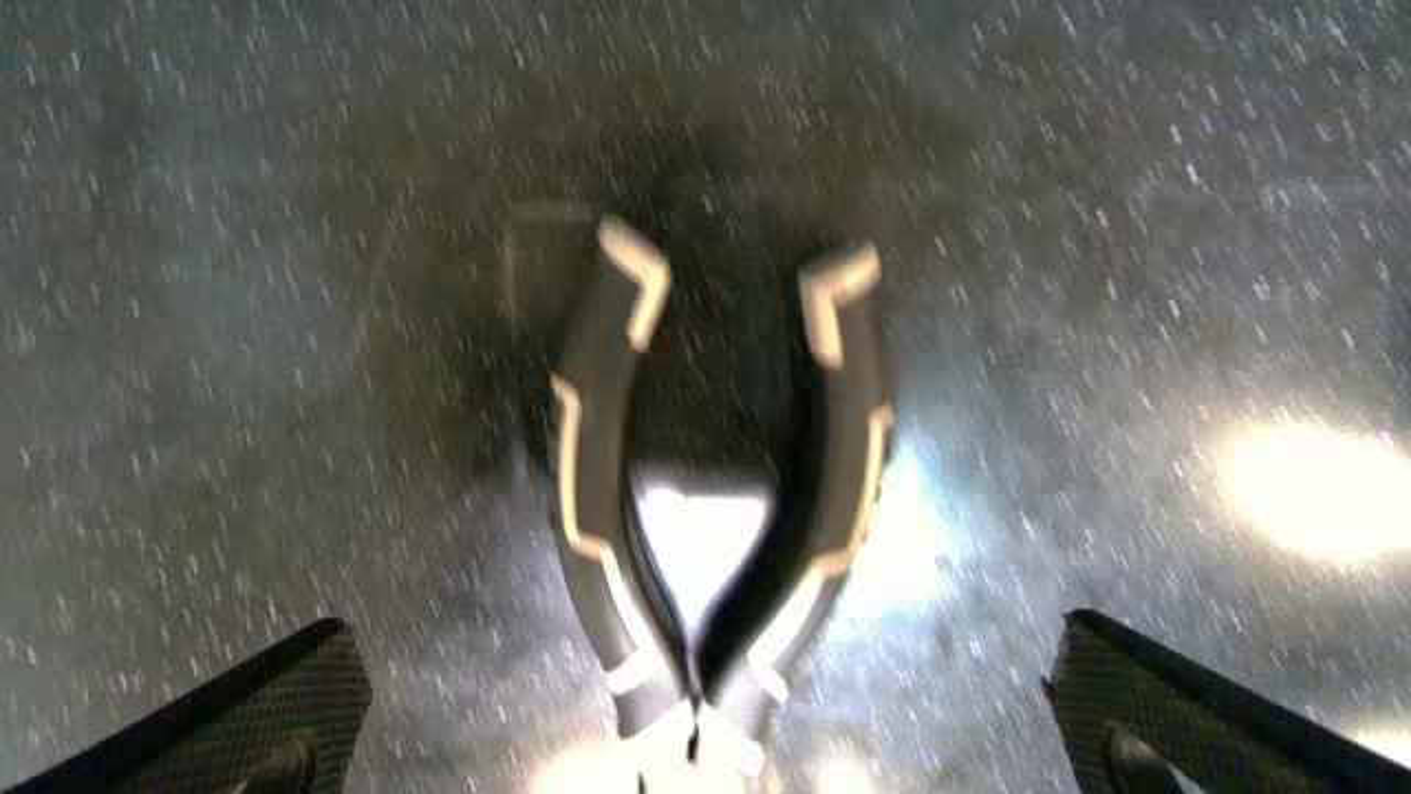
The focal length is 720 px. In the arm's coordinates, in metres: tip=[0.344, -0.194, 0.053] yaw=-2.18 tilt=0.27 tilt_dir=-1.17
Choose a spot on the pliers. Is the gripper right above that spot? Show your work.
Pliers: at (697, 693)
Going straight down, the gripper lands at: (674, 539)
Error right in the picture ≈ 0.003 m
Error up in the picture ≈ -0.033 m
Picture right, in the arm's axes = (cos(yaw), sin(yaw)) = (cos(-2.18), sin(-2.18)) = (-0.572, -0.820)
Picture up, in the arm's axes = (-sin(yaw), cos(yaw)) = (0.820, -0.572)
Move = error right × picture right + error up × picture up = 0.003 × (-0.572, -0.820) + (-0.033) × (0.820, -0.572) = (-0.029, 0.016) m
Target = tip + move = (0.344, -0.194) + (-0.029, 0.016) = (0.315, -0.178) m
Distance to move = √((-0.029)² + 0.016²) = 0.033 m
Lined up (within 0.02 m)? 0.033 ≥ 0.02, so no
